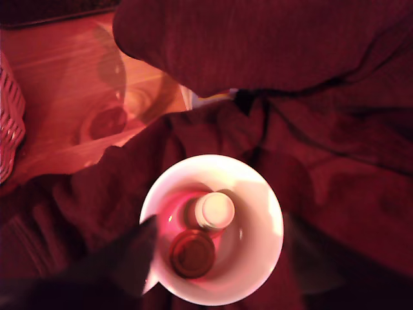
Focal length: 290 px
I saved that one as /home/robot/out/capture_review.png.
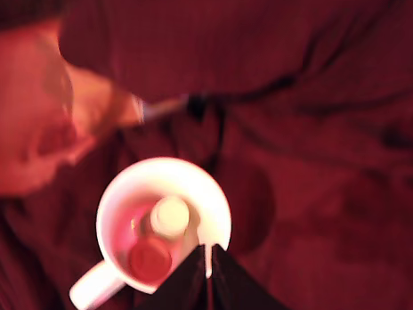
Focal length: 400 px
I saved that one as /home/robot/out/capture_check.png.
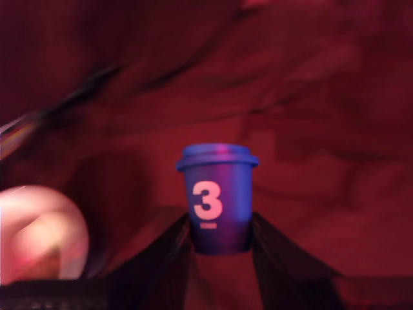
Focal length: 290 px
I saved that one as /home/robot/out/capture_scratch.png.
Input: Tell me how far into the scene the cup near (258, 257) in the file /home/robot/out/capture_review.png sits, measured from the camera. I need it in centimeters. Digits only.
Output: 17.2
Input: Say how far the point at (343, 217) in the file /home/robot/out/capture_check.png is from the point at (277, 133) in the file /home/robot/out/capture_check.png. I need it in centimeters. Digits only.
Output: 8.8
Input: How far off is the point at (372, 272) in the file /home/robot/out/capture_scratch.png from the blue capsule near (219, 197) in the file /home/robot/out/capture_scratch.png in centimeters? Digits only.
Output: 20.4
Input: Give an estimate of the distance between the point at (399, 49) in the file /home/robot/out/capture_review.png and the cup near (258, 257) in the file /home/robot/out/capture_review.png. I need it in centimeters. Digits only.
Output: 18.4
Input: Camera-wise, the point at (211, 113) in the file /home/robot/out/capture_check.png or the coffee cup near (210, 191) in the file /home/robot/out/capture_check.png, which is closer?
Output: coffee cup near (210, 191) in the file /home/robot/out/capture_check.png
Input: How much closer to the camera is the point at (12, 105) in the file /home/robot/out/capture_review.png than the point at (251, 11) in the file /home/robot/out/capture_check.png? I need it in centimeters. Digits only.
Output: 4.4
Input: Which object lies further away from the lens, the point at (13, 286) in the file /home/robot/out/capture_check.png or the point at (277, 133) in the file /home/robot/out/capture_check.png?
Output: point at (277, 133) in the file /home/robot/out/capture_check.png
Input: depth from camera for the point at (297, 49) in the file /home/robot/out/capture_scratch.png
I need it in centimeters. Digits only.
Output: 26.4
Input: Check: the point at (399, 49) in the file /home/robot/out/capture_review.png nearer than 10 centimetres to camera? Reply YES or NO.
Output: NO.
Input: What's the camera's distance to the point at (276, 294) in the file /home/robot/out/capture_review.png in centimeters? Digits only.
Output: 22.6
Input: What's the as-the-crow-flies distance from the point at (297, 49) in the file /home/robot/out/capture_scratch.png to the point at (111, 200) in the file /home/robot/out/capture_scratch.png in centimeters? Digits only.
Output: 21.5
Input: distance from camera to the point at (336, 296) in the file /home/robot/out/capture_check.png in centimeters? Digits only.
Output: 31.4
